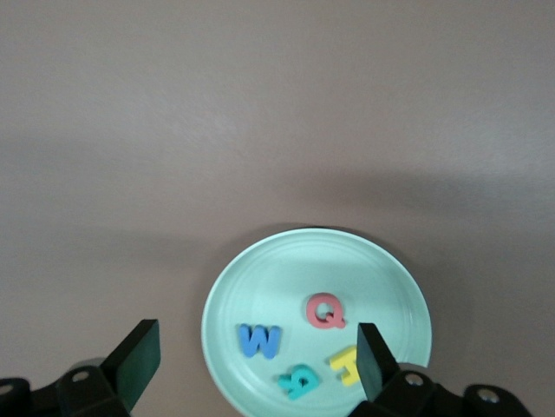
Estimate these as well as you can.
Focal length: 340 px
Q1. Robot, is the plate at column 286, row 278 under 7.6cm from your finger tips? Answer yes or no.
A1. No

